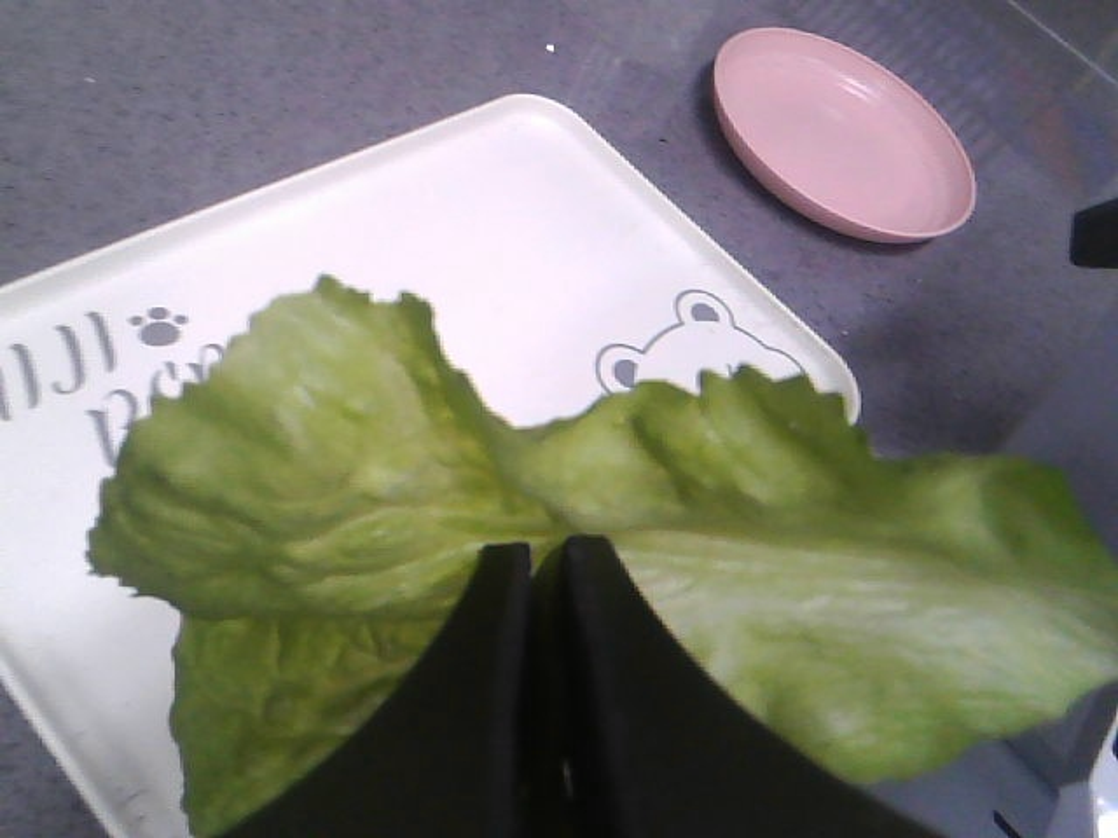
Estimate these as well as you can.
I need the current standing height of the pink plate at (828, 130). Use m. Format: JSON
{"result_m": 0.028}
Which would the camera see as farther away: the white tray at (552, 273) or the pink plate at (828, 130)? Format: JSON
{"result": "pink plate"}
